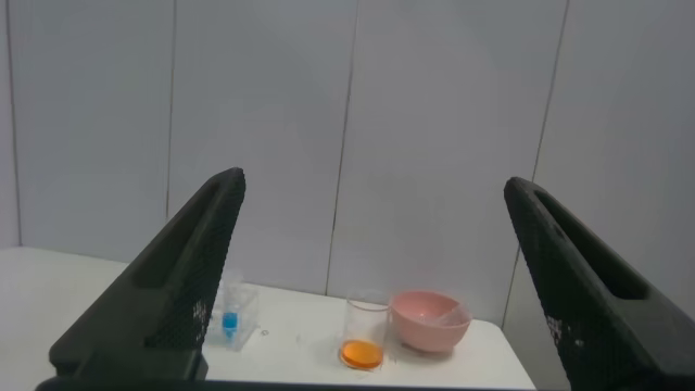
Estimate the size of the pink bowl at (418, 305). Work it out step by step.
Physical size ≈ 14.1 cm
Edge pixels: (393, 321), (469, 321)
Apparent size = 469 − 393 = 76 px
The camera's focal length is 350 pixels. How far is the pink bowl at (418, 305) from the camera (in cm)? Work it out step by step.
Distance = focal length × physical size ÷ apparent size = 350 × 14.1 ÷ 76 = 64.9 cm
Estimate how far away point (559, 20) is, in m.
0.670
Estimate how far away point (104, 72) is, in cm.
79.1
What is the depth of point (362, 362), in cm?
56.8
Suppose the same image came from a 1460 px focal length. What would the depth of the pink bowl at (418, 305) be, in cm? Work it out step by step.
Distance = focal length × physical size ÷ apparent size = 1460 × 14.1 ÷ 76 = 270.9 cm
